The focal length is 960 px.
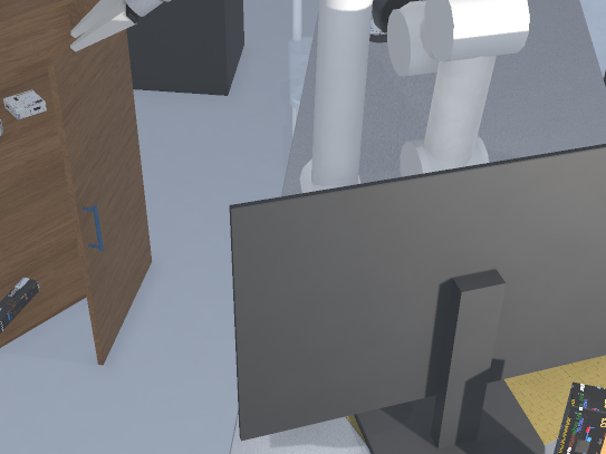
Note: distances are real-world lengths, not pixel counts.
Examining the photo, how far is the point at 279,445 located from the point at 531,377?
37.2 centimetres

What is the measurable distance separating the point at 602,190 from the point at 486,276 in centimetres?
16.3

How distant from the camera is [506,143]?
5.981 feet

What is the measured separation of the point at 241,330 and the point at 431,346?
0.246 m

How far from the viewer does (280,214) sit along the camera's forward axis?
3.127 ft

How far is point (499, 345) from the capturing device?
1.178m

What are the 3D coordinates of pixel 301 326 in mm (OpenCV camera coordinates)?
(-1, 109, 1056)

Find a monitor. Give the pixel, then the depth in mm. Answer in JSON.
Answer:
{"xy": [451, 298], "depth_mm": 1093}

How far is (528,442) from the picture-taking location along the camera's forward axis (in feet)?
4.051

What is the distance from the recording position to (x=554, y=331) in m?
1.195

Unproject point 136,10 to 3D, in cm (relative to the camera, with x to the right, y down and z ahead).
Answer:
(-21.4, -27.9, 125.1)

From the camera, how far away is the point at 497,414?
127.2 centimetres

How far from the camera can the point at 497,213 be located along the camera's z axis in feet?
3.412

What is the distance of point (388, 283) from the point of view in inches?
41.58
